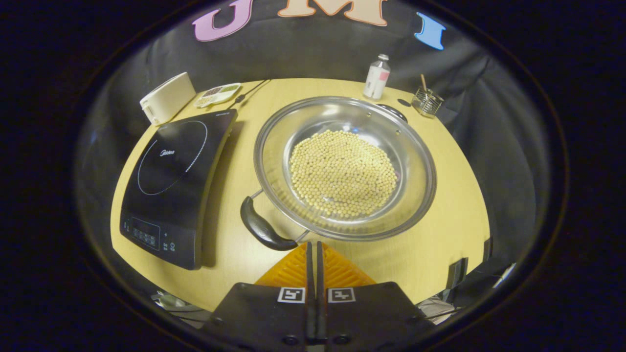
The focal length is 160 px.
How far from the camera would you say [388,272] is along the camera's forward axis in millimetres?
184

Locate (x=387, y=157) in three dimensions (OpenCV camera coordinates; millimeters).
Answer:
(138, -47, 272)

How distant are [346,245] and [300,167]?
0.526 ft

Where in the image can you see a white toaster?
[167, 98]

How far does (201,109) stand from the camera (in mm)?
380

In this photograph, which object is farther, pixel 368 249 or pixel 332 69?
pixel 332 69

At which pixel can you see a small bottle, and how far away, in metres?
[376, 77], 0.339 metres

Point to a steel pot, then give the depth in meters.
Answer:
(415, 161), 0.220 meters

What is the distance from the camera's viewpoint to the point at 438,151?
1.091 ft

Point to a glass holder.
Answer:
(426, 101)

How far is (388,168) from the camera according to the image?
0.858ft

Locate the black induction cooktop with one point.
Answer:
(173,186)

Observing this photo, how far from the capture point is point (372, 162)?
271 millimetres

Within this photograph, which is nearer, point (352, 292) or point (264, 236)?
point (352, 292)

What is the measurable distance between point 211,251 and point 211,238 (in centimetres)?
2.4

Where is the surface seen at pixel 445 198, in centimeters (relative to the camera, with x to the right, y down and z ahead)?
(29.3, 4.8, 25.7)

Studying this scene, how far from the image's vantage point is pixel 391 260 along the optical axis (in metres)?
0.20

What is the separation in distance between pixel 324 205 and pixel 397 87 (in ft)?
2.24

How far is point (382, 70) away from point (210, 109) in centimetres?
54.7

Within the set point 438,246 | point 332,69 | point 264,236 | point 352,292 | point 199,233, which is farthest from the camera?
point 332,69

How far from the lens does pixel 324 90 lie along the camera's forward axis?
1.466 ft

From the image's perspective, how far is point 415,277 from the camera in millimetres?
173
